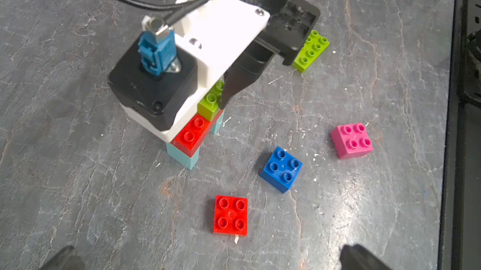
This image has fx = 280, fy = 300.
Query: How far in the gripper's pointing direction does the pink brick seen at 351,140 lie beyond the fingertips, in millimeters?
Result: Roughly 189 mm.
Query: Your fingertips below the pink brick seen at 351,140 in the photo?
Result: Yes.
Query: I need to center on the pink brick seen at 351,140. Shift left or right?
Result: Right.
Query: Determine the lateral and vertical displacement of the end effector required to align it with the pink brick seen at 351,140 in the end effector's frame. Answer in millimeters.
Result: 154 mm right and 86 mm down.
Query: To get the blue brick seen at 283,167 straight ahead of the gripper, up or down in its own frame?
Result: Down.
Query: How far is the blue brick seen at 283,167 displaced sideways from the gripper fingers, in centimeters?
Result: 7.6 cm right.
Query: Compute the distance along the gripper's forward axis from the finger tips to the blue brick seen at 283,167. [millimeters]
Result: Roughly 164 mm.
